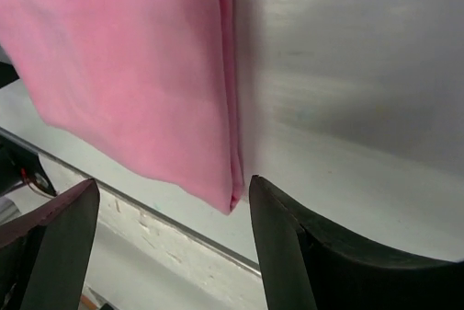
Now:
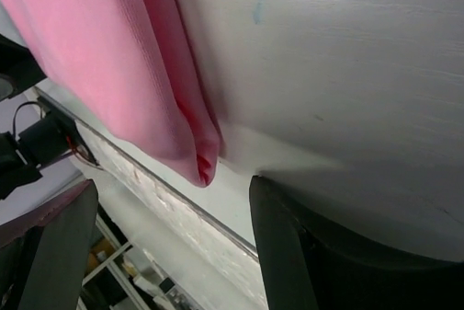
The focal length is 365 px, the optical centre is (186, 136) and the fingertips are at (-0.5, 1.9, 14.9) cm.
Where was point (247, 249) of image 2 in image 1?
[237, 262]
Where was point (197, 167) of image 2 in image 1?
[230, 202]
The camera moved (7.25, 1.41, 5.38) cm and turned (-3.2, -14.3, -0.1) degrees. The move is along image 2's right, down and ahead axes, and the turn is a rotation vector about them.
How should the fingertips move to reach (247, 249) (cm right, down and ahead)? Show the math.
In image 1: (237, 262)
Lens distortion: small
With the camera's turn undone = (237, 262) rotated by (3.2, 14.3, 0.1) degrees = (333, 247)
Shift in x = 333 - 247 = 86 px
Pixels from centre = 333 - 186 = 147 px
Depth = (focal length * move right - pixels from centre * move ahead) / shift = (365 * 7.25 - 147 * 5.38) / 86 = (2646.25 - 790.86) / 86 = 1855.39 / 86 = 21.6 cm
Right of the camera = (x - centre x) * depth / focal length = (247 - 186) * 21.6 / 365 = 3.6 cm
Down from the camera = (y - centre y) * depth / focal length = (249 - 136) * 21.6 / 365 = 6.7 cm
Offset = (right, down, depth) - fingertips = (3.6, 6.7, 21.6) - (-0.5, 1.9, 14.9) = (4.1, 4.8, 6.7) cm
If I closed now, would that point be between the fingertips? no
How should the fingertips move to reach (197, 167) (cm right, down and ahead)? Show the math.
In image 1: (230, 202)
Lens distortion: small
With the camera's turn undone = (230, 202) rotated by (3.2, 14.3, 0.1) degrees = (326, 185)
Shift in x = 326 - 197 = 129 px
Pixels from centre = 326 - 186 = 140 px
Depth = (focal length * move right - pixels from centre * move ahead) / shift = (365 * 7.25 - 140 * 5.38) / 129 = (2646.25 - 753.2) / 129 = 1893.05 / 129 = 14.7 cm
Right of the camera = (x - centre x) * depth / focal length = (197 - 186) * 14.7 / 365 = 0.4 cm
Down from the camera = (y - centre y) * depth / focal length = (167 - 136) * 14.7 / 365 = 1.2 cm
Offset = (right, down, depth) - fingertips = (0.4, 1.2, 14.7) - (-0.5, 1.9, 14.9) = (0.9, -0.7, -0.2) cm
If I closed now, would that point be between the fingertips? yes
